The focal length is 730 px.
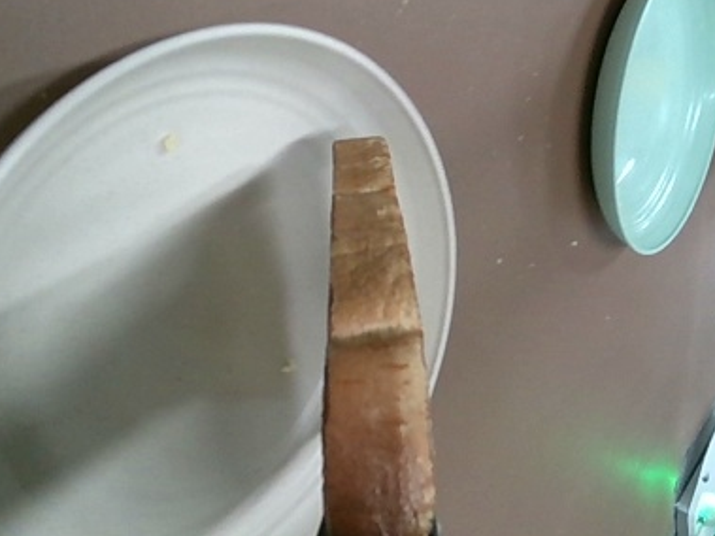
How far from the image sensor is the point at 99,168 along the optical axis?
0.20 meters

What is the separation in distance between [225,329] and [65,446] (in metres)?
0.06

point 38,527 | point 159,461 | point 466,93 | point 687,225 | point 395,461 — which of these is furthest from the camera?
point 687,225

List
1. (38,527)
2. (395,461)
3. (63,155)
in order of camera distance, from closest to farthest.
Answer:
(395,461) → (63,155) → (38,527)

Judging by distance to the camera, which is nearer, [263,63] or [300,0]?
[263,63]

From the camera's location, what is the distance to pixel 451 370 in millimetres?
386

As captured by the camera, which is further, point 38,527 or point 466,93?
point 466,93

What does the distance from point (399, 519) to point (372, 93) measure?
0.18 meters

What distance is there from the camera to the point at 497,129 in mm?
365

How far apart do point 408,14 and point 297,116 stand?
79 millimetres

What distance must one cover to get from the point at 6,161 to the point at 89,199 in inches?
1.24

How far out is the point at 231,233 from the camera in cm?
24.0

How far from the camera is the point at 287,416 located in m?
0.28

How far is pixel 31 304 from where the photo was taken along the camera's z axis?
0.645 ft

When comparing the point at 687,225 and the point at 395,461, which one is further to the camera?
the point at 687,225

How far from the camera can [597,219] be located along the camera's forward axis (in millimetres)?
485

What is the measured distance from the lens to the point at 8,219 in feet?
0.61

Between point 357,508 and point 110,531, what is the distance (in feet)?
0.45

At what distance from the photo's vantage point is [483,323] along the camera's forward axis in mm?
401

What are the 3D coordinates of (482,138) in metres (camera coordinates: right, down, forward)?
(0.062, -0.064, 0.357)

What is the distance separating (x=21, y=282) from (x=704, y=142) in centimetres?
51.8

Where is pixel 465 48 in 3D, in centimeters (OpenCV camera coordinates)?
(4.9, -10.1, 32.9)

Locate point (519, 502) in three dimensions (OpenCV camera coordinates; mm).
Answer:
(111, 159, 492)
